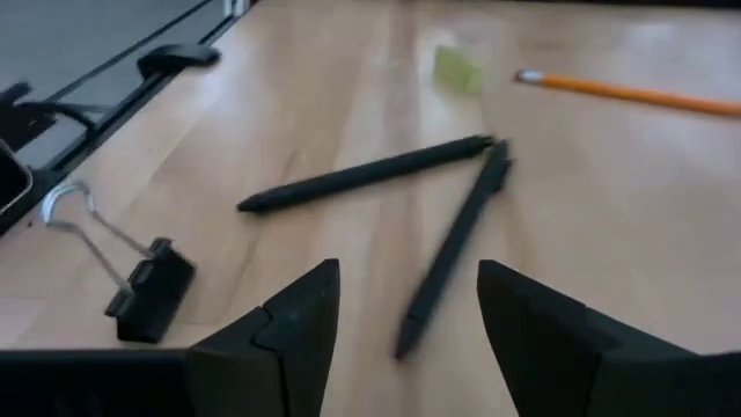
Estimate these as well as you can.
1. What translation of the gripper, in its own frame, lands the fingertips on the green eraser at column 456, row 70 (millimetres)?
right: 51 mm, up: 56 mm, forward: 198 mm
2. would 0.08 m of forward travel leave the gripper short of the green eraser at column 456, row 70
yes
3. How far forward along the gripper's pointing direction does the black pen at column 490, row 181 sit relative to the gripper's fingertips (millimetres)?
roughly 85 mm
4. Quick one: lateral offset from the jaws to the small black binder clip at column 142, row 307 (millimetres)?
left: 87 mm
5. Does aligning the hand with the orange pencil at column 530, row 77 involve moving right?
yes
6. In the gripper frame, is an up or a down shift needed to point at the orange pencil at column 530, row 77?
up
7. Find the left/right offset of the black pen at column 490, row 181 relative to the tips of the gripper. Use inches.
right: 2 in
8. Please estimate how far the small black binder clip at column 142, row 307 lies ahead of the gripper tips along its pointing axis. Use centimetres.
roughly 1 cm
